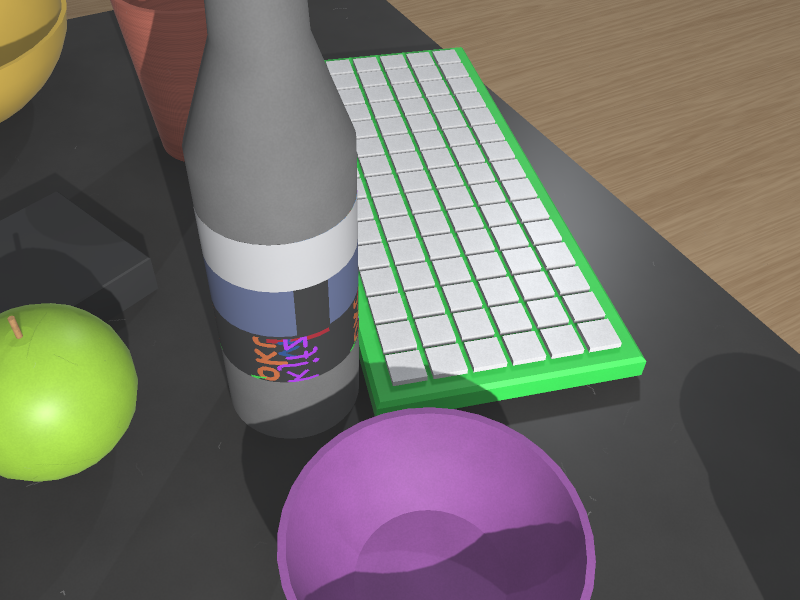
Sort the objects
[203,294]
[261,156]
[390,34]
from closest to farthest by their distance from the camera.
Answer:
[261,156] < [203,294] < [390,34]

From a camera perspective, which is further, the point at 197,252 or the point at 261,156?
the point at 197,252

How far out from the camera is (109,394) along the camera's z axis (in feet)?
1.035

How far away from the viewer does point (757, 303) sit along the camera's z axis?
1.347m

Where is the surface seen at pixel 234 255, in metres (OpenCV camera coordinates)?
(-0.058, -0.016, 0.283)

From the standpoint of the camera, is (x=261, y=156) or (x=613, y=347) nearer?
(x=261, y=156)

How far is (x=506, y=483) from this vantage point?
32.3cm

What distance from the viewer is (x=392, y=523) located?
1.072ft

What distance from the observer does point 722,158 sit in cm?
163.4

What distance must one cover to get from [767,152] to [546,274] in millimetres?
1438

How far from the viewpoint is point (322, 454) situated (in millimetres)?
309

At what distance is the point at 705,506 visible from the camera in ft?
1.120

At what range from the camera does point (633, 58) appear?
1.907 meters

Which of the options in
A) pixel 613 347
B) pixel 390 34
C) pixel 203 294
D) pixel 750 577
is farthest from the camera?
pixel 390 34

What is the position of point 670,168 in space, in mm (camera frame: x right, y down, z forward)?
(537, -261, 1605)

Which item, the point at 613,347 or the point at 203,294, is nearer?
the point at 613,347

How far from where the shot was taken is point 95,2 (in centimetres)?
202.4

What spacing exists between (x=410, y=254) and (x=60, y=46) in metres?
0.266

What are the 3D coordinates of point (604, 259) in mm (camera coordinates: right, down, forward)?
(113, -22, 448)

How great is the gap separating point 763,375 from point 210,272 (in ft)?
0.877

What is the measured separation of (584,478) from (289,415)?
5.12 inches

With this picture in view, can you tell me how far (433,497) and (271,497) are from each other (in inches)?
2.67

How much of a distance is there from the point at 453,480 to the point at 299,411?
7.1 cm
